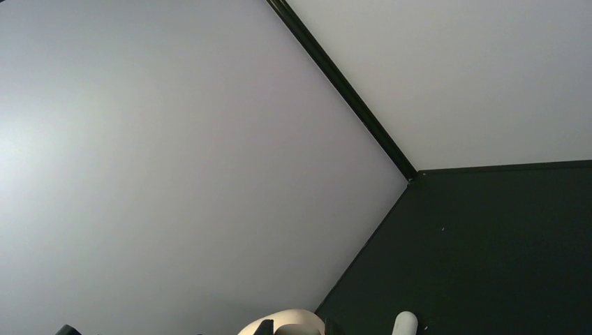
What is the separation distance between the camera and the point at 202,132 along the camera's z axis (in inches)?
27.86

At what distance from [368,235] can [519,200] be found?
0.392 m

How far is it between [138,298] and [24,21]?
0.596 metres

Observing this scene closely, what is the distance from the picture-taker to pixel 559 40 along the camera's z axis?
1.477ft

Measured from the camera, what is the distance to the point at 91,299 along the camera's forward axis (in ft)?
1.959

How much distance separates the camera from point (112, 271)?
61.5 centimetres

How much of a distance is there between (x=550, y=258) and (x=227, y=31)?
0.790m

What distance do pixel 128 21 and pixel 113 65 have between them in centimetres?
10.8

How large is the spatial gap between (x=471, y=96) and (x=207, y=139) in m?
0.580

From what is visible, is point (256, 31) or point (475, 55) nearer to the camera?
point (475, 55)

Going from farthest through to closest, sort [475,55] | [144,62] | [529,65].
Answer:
[144,62]
[475,55]
[529,65]

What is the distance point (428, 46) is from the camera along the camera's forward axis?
0.602m

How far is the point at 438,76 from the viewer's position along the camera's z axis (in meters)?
0.637

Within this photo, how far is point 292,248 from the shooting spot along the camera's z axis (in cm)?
77.8

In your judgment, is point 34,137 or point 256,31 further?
point 256,31

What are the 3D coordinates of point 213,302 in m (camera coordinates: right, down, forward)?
(-0.181, 0.308, 0.691)

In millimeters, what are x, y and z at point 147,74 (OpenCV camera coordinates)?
(-322, -209, 667)

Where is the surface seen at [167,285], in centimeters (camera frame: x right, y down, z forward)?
(-27.4, 25.4, 65.6)

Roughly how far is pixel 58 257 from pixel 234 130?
44.1 cm

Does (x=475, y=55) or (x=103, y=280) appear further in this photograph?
(x=103, y=280)

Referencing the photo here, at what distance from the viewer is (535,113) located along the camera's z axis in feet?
1.802

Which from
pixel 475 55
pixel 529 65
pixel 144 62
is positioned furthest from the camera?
pixel 144 62

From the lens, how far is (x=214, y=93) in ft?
2.379
